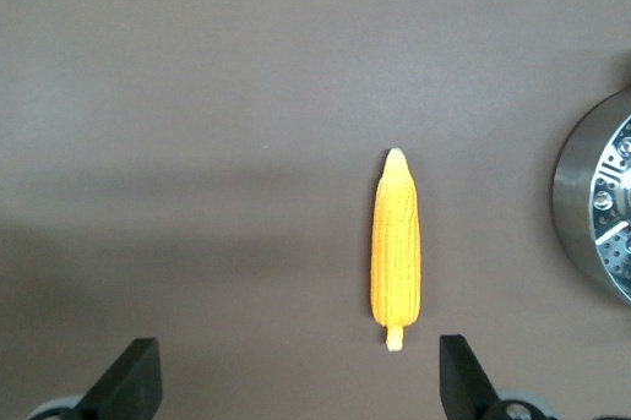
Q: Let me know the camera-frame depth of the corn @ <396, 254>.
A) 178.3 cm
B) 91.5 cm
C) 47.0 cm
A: C) 47.0 cm
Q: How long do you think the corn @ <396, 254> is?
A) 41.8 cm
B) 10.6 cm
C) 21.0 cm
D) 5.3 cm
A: C) 21.0 cm
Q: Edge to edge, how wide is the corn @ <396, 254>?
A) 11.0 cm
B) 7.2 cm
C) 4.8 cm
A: C) 4.8 cm
